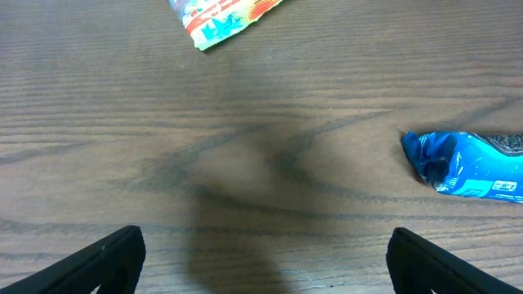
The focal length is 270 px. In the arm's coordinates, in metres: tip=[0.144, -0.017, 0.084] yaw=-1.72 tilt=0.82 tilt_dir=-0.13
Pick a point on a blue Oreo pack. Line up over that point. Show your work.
Blue Oreo pack: pixel (467, 162)
Where the gripper would land: (263, 244)
Offset right in the image: about 0.127 m
Offset up in the image: about 0.048 m
Image right, in the arm's axes = (cos(yaw), sin(yaw)) = (cos(-1.72), sin(-1.72)) = (-0.149, -0.989)
Image up, in the arm's axes = (-sin(yaw), cos(yaw)) = (0.989, -0.149)
Move = offset right * image right + offset up * image up = 0.127 * (-0.149, -0.989) + 0.048 * (0.989, -0.149) = (0.029, -0.133) m
Goal = tip + move = (0.144, -0.017) + (0.029, -0.133) = (0.173, -0.150) m
Distance to move = sqrt(0.029^2 + (-0.133)^2) = 0.136 m
Lined up before moving (within 0.02 m)? 0.136 >= 0.02, so no
